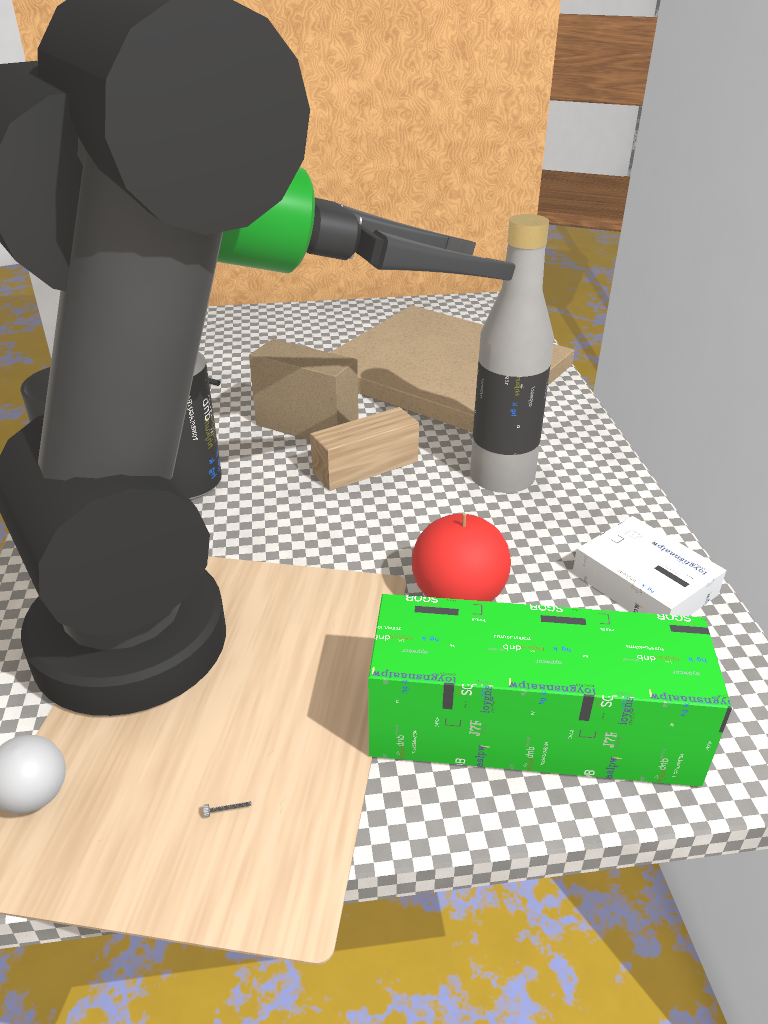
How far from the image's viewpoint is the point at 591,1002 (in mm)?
1005

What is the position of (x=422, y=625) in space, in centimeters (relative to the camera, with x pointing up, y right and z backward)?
(-6.8, 2.3, -49.5)

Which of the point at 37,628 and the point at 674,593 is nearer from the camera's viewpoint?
the point at 37,628

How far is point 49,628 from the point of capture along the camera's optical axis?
544 mm

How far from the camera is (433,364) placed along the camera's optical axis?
89.5 centimetres

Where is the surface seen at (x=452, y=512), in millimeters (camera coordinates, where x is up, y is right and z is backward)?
(0, 59, -711)

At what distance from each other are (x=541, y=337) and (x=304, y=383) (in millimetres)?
231

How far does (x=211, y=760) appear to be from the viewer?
50.2cm

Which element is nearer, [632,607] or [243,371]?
[632,607]

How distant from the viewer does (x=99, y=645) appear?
0.526 metres

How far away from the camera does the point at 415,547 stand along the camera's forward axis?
0.598 meters

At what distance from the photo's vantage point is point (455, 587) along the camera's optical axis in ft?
1.880

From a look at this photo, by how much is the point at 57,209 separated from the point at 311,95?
0.632 m

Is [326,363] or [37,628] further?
[326,363]

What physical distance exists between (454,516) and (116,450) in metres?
0.248

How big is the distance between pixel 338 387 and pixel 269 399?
82mm

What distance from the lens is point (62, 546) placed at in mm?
446

